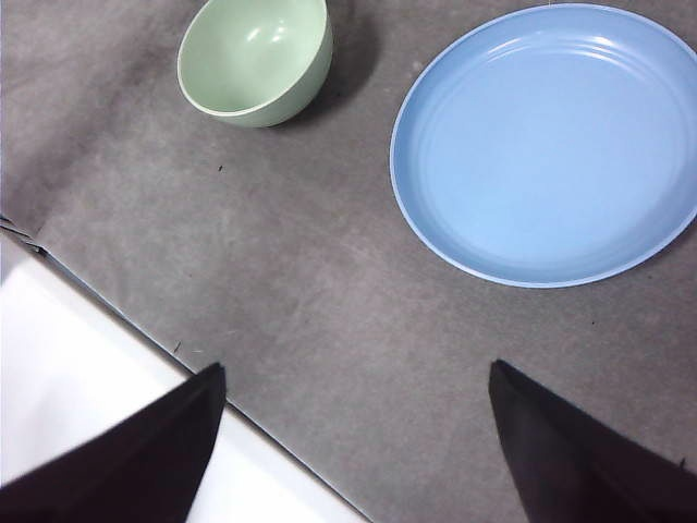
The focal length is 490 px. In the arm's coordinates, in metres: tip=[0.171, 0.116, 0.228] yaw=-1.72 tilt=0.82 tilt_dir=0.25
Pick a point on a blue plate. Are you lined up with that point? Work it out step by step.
Blue plate: pixel (542, 151)
Spot straight below the gripper: (484, 424)
Offset right in the picture ~ 0.055 m
Offset up in the picture ~ 0.176 m
Picture right, in the arm's axes = (cos(yaw), sin(yaw)) = (cos(-1.72), sin(-1.72)) = (-0.149, -0.989)
Picture up, in the arm's axes = (-sin(yaw), cos(yaw)) = (0.989, -0.149)
Move = offset right * picture right + offset up * picture up = 0.055 * (-0.149, -0.989) + 0.176 * (0.989, -0.149) = (0.166, -0.081) m
Target = tip + move = (0.171, 0.116) + (0.166, -0.081) = (0.337, 0.035) m
Distance to move = sqrt(0.166**2 + (-0.081)**2) = 0.185 m
Lined up (within 0.02 m)? 0.185 >= 0.02, so no
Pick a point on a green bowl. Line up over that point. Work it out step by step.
Green bowl: pixel (255, 57)
Spot straight below the gripper: (484, 424)
Offset right in the picture ~ -0.177 m
Offset up in the picture ~ 0.320 m
Picture right, in the arm's axes = (cos(yaw), sin(yaw)) = (cos(-1.72), sin(-1.72)) = (-0.149, -0.989)
Picture up, in the arm's axes = (-sin(yaw), cos(yaw)) = (0.989, -0.149)
Move = offset right * picture right + offset up * picture up = -0.177 * (-0.149, -0.989) + 0.320 * (0.989, -0.149) = (0.343, 0.127) m
Target = tip + move = (0.171, 0.116) + (0.343, 0.127) = (0.514, 0.243) m
Distance to move = sqrt(0.343**2 + 0.127**2) = 0.366 m
Lined up to begin with (within 0.02 m)? 0.366 >= 0.02, so no
